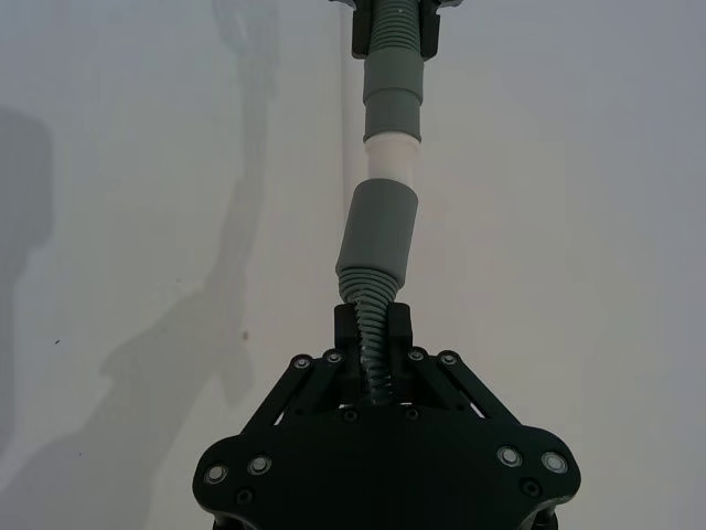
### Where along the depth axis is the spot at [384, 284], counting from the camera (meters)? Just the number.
0.162

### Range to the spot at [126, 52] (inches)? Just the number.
6.8

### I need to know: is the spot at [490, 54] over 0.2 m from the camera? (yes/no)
yes

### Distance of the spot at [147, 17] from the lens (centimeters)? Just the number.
18.4

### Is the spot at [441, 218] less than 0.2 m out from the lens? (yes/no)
no

